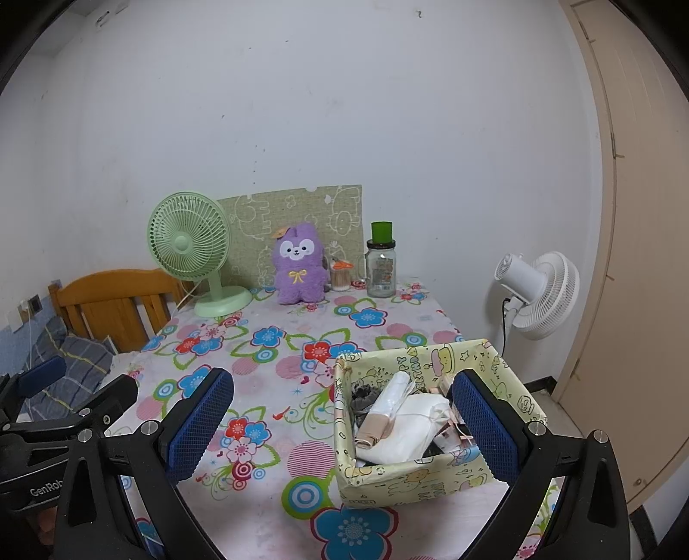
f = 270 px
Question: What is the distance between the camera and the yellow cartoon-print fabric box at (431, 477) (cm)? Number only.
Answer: 17.6

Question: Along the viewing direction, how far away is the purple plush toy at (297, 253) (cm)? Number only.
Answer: 67.5

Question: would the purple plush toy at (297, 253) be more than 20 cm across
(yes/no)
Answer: no

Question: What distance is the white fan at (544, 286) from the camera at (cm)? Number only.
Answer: 62.5

